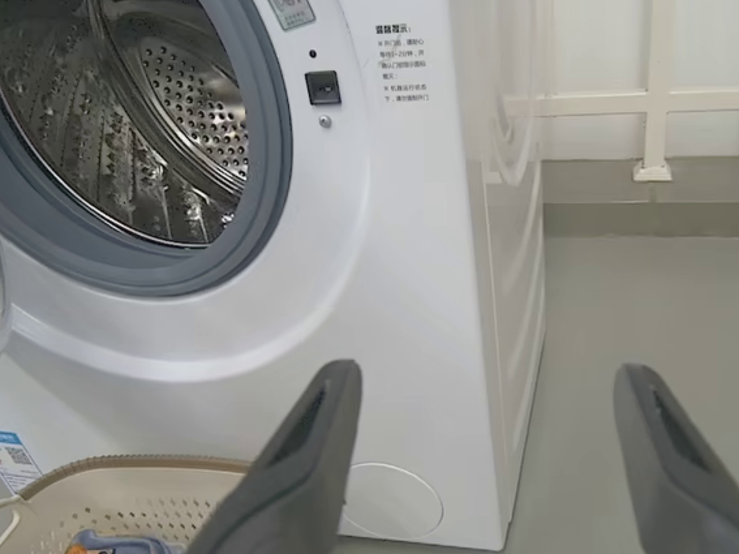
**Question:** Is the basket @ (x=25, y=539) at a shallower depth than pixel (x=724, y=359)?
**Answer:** Yes.

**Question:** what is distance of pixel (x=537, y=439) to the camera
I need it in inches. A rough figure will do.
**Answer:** Approximately 29 in.

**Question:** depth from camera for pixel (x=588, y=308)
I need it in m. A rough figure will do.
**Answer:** Approximately 0.96 m.

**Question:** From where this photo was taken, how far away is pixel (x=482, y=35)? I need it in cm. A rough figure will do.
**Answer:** Approximately 45 cm.

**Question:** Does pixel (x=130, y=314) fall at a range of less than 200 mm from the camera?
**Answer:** No.

